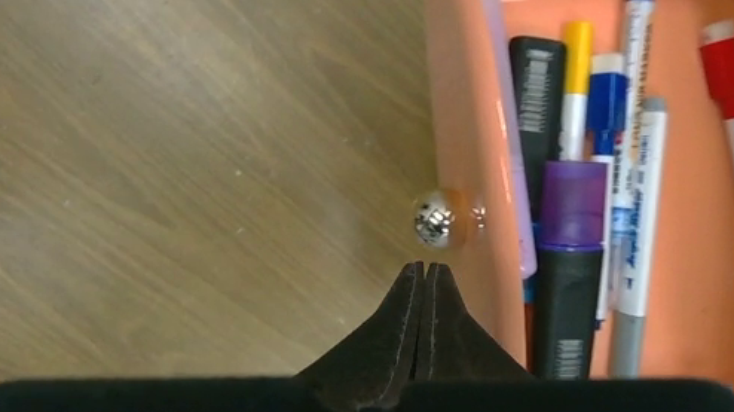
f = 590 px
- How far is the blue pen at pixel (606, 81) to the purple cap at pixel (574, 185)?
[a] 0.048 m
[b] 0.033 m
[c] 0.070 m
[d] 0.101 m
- a
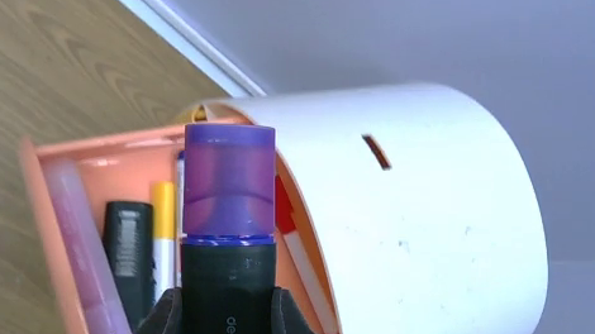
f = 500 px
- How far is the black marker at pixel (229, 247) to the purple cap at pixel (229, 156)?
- 0.024 m
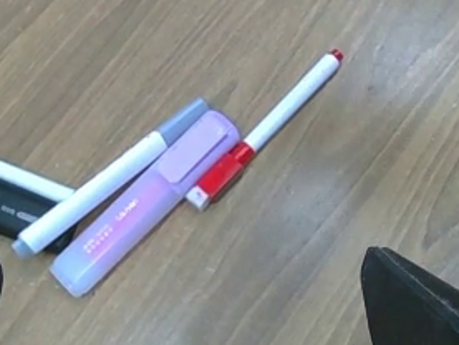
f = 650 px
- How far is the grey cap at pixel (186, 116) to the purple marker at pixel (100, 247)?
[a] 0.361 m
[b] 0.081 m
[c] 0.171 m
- b
